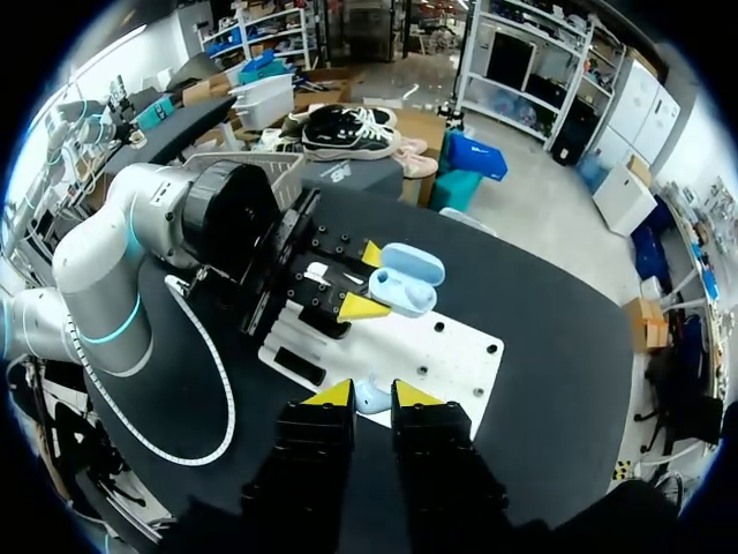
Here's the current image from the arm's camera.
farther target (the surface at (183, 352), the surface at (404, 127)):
the surface at (404, 127)
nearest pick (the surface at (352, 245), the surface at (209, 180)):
the surface at (209, 180)
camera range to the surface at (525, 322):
321 mm
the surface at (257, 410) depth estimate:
263 mm
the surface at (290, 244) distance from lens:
182 mm
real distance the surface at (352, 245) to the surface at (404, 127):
1077 mm
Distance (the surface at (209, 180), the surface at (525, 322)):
408 mm
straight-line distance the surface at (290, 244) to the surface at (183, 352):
290 mm
